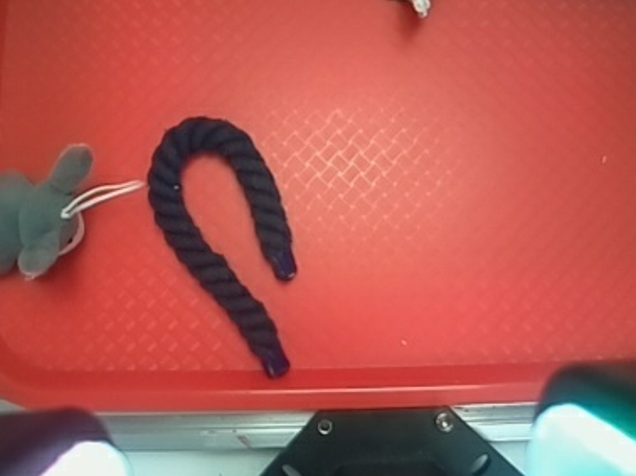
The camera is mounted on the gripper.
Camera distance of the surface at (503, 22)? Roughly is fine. About 31cm from the camera.
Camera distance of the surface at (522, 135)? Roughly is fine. About 30cm from the camera.
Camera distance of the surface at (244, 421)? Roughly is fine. About 29cm from the camera.
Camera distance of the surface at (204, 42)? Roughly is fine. About 31cm from the camera.
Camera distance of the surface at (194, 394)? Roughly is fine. About 28cm from the camera.
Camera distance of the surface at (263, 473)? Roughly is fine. About 28cm from the camera.
